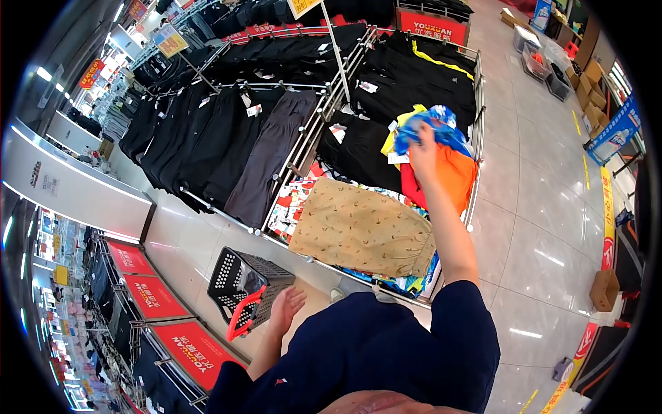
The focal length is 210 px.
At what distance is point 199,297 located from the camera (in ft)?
5.29

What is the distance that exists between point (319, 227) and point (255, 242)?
1.06 metres

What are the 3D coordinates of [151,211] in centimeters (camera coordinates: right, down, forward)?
(-219.7, 5.6, 196.6)

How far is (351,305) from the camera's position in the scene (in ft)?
1.74

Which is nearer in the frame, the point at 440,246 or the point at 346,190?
the point at 440,246

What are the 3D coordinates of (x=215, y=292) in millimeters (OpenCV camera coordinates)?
(-730, 556, 1161)

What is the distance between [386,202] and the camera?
27.94 inches

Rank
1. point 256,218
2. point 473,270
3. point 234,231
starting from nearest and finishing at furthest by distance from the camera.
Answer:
point 473,270
point 256,218
point 234,231

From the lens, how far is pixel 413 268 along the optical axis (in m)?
0.62

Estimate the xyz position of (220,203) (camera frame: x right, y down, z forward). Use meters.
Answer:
(-0.500, -0.017, 0.897)

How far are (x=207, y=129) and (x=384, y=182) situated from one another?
3.414 feet

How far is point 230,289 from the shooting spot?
1.30 metres

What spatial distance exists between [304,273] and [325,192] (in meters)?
0.96

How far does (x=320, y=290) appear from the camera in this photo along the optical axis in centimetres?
138.8

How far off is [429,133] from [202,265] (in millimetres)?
2084

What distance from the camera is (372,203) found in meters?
0.71

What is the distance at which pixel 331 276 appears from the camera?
150.5 centimetres

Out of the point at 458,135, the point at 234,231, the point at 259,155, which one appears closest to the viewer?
the point at 458,135

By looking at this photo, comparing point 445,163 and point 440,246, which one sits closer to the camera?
point 440,246

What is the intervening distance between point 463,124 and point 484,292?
3.950 ft

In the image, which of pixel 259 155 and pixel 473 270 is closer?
pixel 473 270

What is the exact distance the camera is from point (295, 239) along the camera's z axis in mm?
740

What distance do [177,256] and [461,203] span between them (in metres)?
2.51
